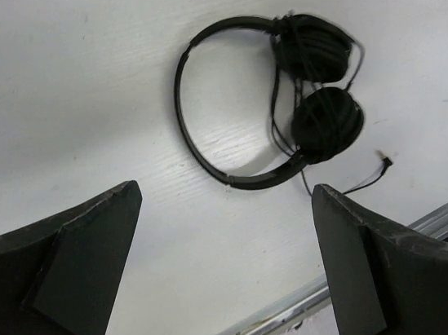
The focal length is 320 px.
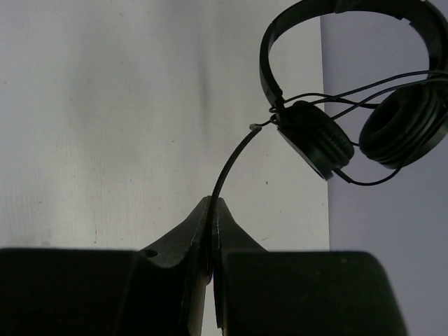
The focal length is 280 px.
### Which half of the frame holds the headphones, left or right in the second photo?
right

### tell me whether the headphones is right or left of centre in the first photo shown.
right

